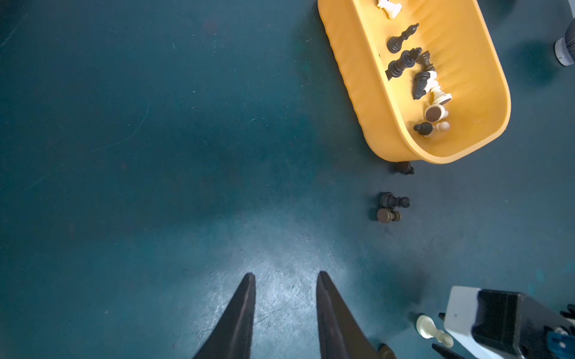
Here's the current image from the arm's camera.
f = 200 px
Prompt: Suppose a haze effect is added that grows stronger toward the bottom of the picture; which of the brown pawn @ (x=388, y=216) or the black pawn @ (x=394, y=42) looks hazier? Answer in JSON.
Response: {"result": "the brown pawn"}

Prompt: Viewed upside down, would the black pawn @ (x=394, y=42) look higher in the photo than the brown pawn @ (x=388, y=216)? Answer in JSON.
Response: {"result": "no"}

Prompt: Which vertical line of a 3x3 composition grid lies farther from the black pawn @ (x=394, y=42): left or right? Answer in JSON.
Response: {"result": "left"}

